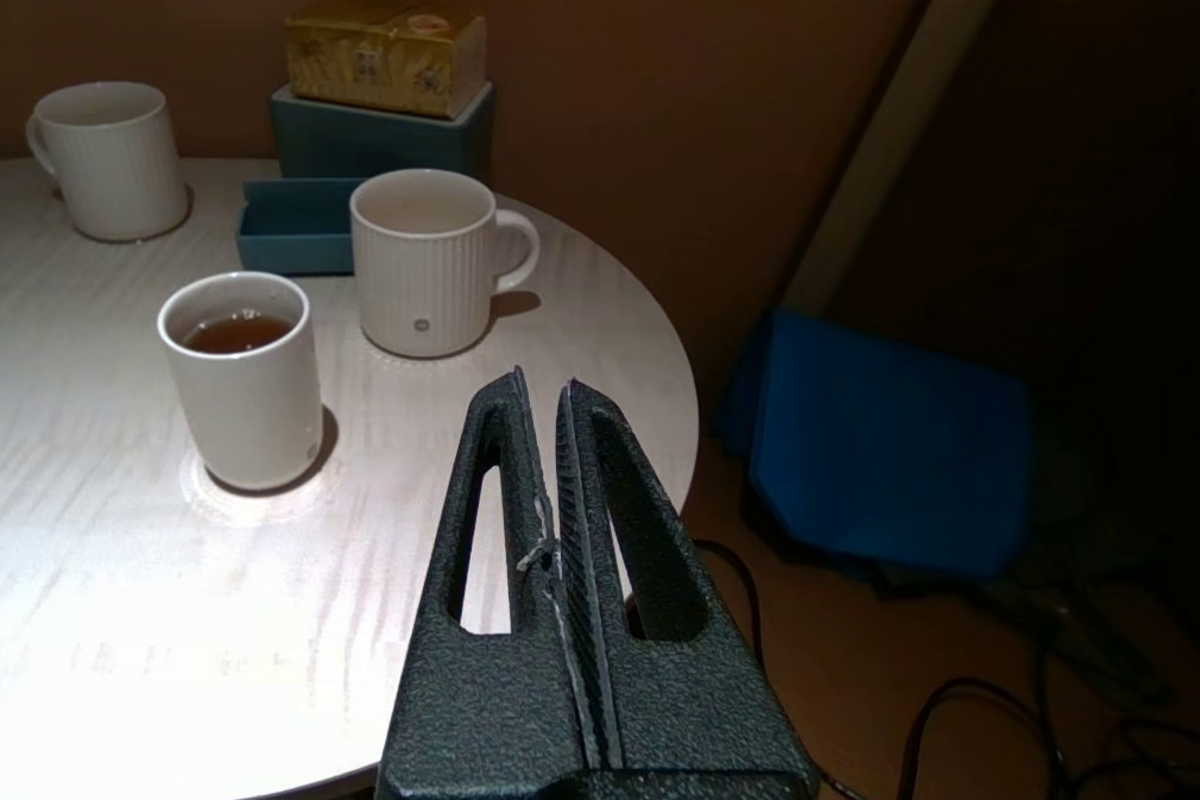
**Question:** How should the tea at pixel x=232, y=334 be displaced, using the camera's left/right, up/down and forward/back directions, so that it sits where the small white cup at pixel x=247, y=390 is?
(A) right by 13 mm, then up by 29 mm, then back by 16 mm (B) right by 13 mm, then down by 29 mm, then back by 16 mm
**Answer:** B

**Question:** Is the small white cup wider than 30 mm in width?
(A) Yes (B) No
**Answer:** A

